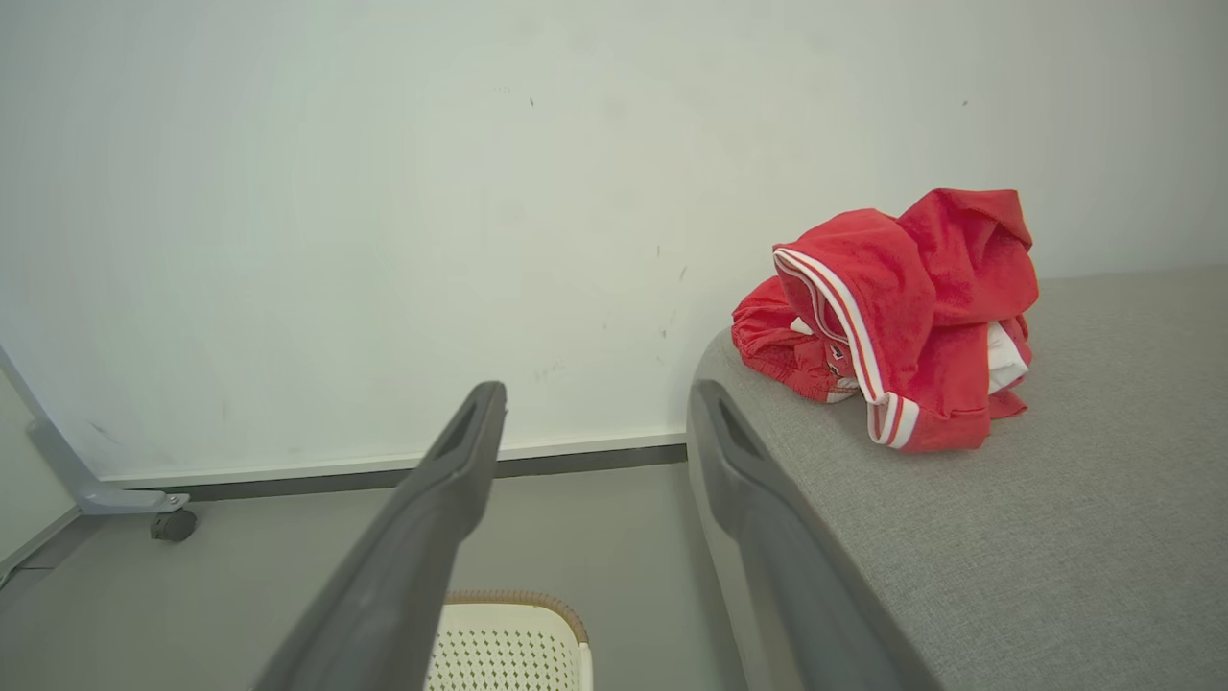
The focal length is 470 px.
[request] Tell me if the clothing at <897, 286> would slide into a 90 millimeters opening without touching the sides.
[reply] No.
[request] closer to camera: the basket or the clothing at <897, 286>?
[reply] The clothing.
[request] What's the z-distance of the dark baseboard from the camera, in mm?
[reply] About 809 millimeters.
